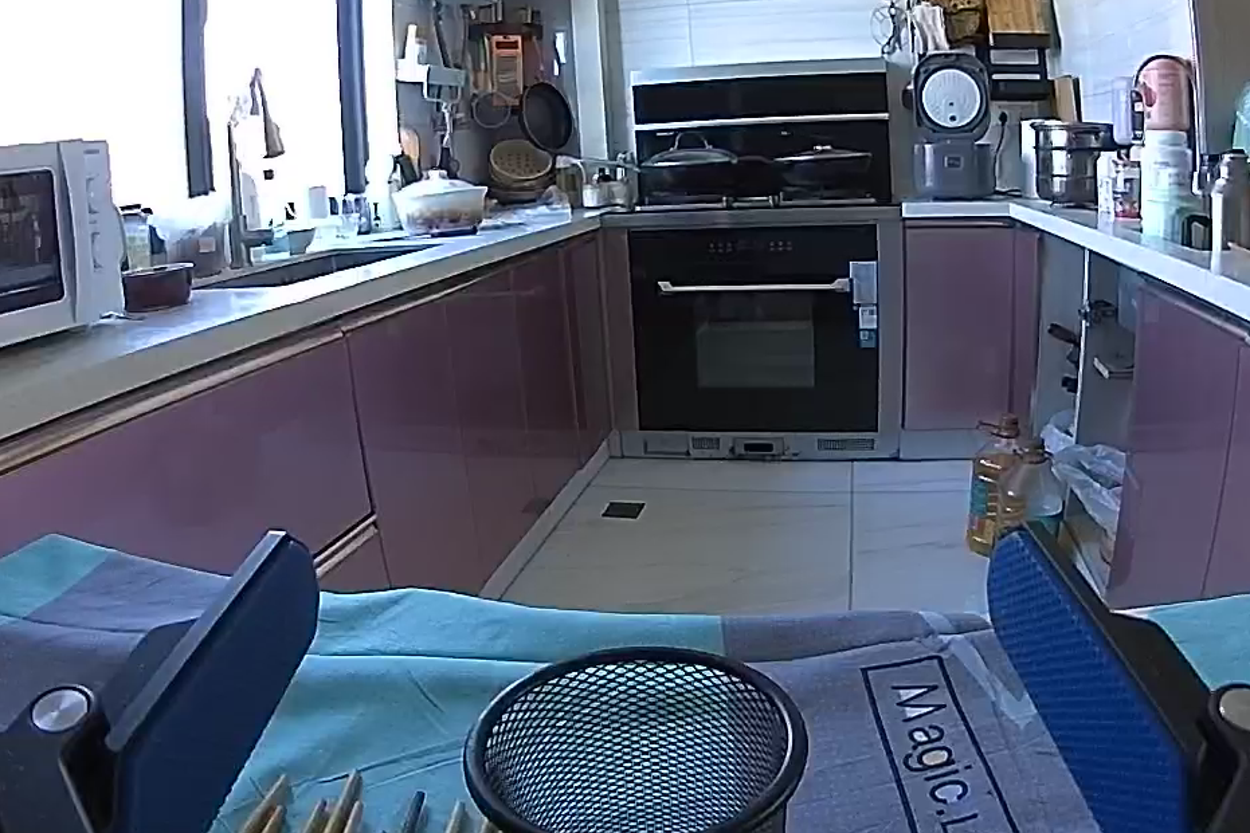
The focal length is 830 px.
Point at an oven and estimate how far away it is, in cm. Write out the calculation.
Pixel: (757, 341)
Endpoints: (612, 331), (900, 331)
Size in pixels = 900 - 612 = 288 px
Real size ≈ 88.2 cm
Depth = focal length × real size / size in pixels = 830 × 88.2 / 288 = 254.2 cm
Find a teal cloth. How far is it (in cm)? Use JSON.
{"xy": [399, 674], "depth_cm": 35.2}
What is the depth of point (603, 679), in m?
0.23
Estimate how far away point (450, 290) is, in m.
1.58
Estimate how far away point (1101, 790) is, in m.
0.07
